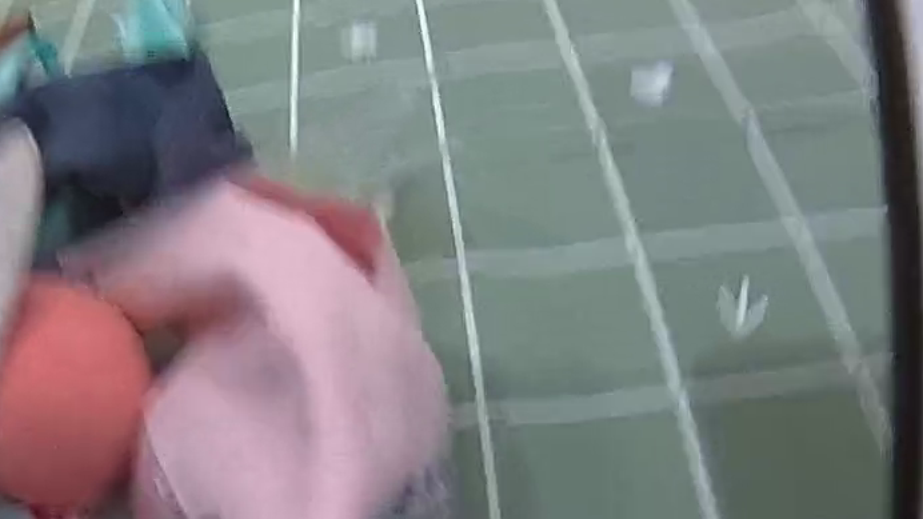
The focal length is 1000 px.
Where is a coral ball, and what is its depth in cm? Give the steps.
Location: (72, 371)
Endpoints: (38, 510), (95, 294)
Size in pixels = sqrt((95 - 38)^2 + (510 - 294)^2) = 223 px
Physical size: about 4.8 cm
Distance from the camera = focal length * physical size / size in pixels = 1000 * 4.8 / 223 = 21.5 cm
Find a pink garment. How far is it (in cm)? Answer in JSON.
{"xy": [295, 412], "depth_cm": 16.1}
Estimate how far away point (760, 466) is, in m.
0.204
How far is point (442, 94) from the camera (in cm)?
30.7
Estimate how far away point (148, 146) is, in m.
0.264
